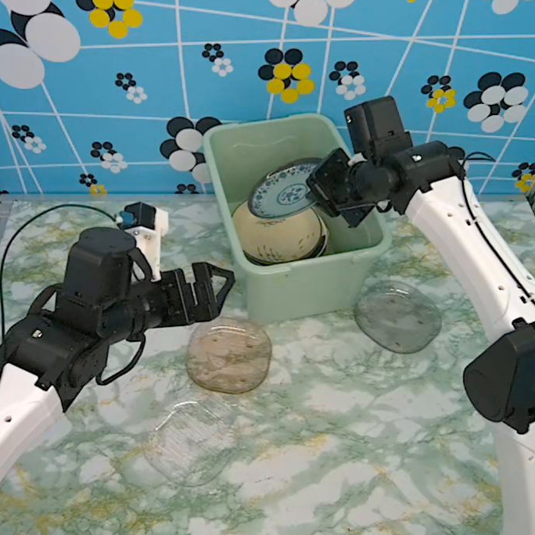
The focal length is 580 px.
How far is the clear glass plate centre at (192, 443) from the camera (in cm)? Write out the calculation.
Edges: (164, 415), (220, 471)
Real size ~ 12.4 cm
Size in the image = sqrt((220 - 164)**2 + (471 - 415)**2) = 79 px
Depth = focal length * real size / size in the image = 580 * 12.4 / 79 = 91.0 cm
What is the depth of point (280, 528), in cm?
82.1
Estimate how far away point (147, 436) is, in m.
0.902
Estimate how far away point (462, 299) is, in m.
1.065
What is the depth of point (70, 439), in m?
0.901
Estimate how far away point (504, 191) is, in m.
1.250
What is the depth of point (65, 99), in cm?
109.1
